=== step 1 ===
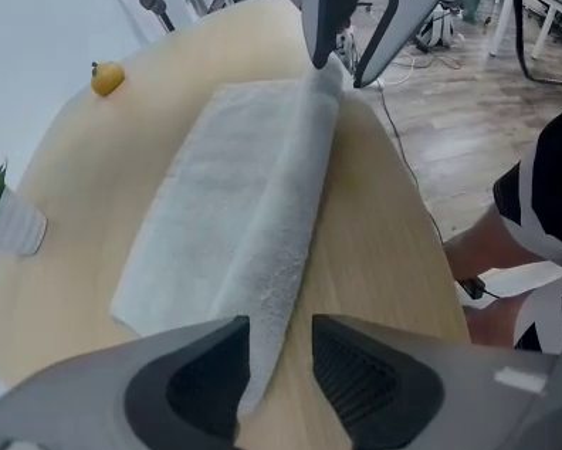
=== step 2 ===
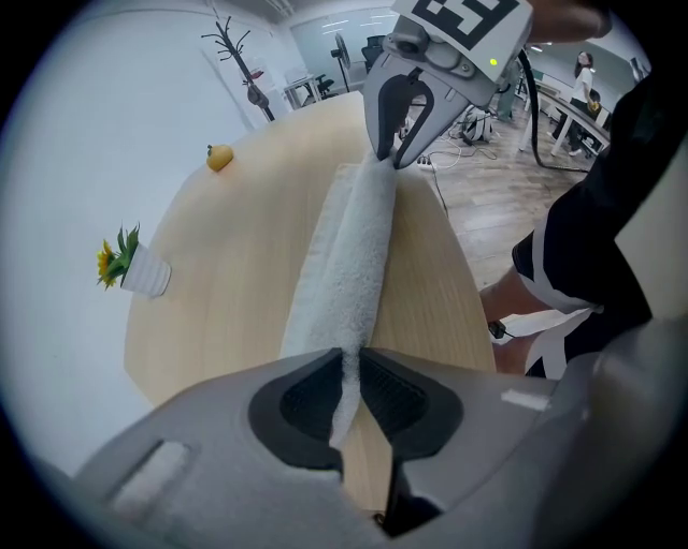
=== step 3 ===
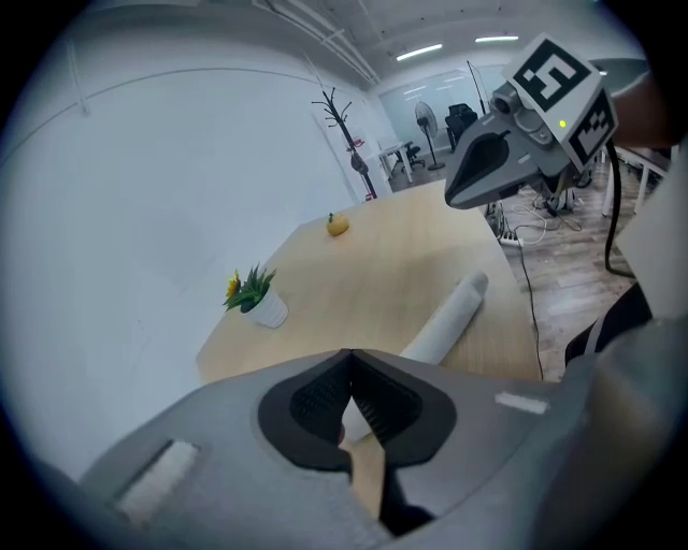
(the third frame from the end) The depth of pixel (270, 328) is 131 millimeters.
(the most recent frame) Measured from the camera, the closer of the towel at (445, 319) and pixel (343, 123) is the towel at (445, 319).
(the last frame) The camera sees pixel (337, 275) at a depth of 472 millimeters.
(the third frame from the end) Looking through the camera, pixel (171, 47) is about 429 millimeters away.
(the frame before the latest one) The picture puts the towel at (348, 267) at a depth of 138 millimeters.
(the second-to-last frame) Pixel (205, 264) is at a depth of 229 millimeters.
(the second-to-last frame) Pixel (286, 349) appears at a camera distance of 142 millimeters.
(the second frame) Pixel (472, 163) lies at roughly 1112 millimeters from the camera.
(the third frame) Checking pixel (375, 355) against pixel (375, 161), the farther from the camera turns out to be pixel (375, 161).
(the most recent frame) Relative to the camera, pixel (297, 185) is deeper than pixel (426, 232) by 735 millimeters.
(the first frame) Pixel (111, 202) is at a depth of 229 millimeters.
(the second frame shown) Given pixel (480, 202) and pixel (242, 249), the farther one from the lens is pixel (480, 202).
